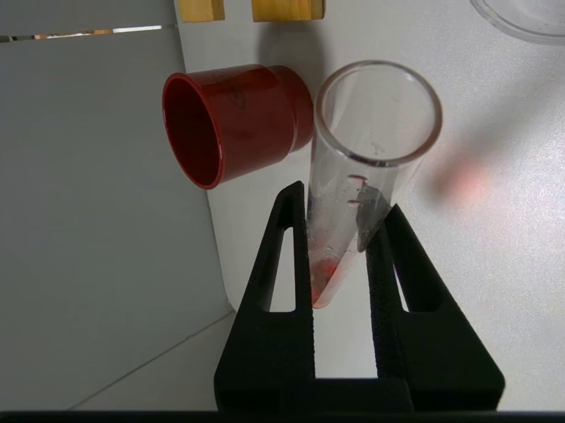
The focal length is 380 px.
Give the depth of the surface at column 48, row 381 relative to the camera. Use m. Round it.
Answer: 0.46 metres
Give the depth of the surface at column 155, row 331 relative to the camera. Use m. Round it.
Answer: 0.53 metres
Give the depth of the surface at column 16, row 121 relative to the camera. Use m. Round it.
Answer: 0.36 metres
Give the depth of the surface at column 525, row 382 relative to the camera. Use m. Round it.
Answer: 0.23 metres
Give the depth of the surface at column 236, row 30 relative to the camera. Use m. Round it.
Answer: 0.34 metres
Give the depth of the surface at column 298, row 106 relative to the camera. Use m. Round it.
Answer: 0.28 metres
